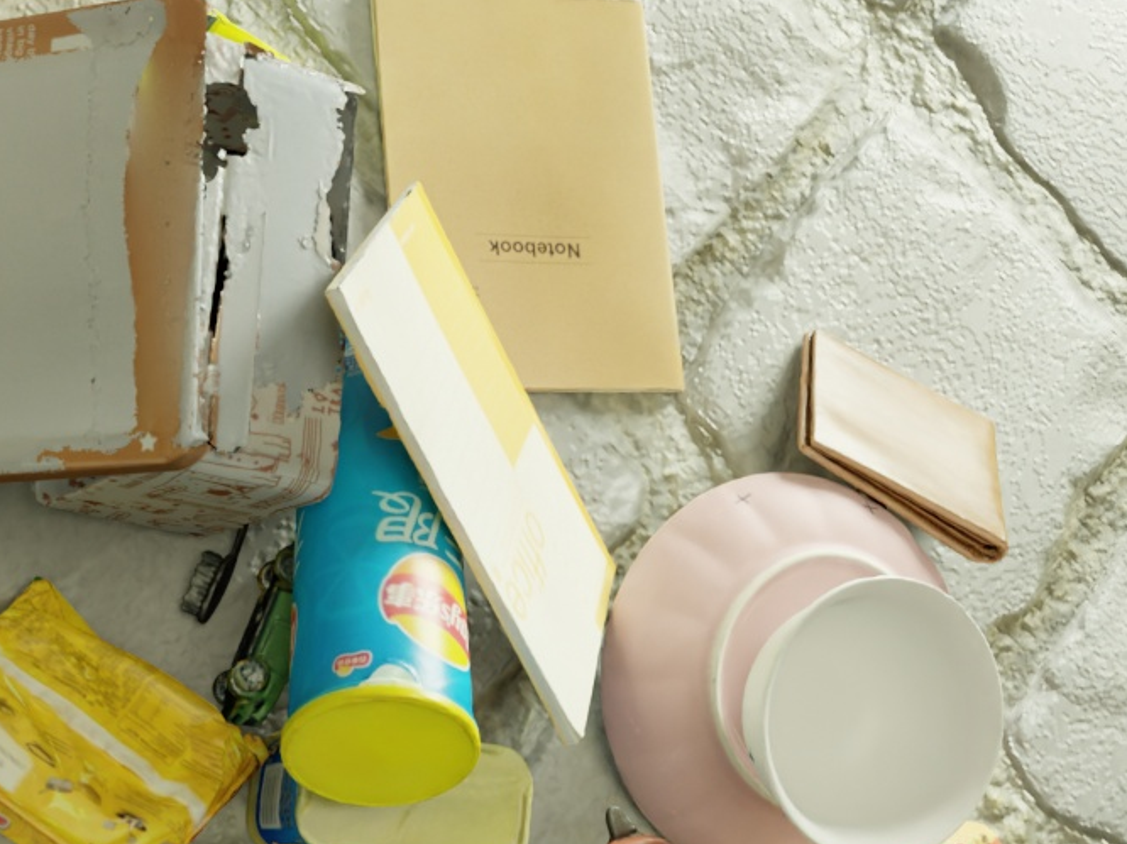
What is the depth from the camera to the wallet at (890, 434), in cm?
76.2
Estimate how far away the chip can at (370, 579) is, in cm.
61.9
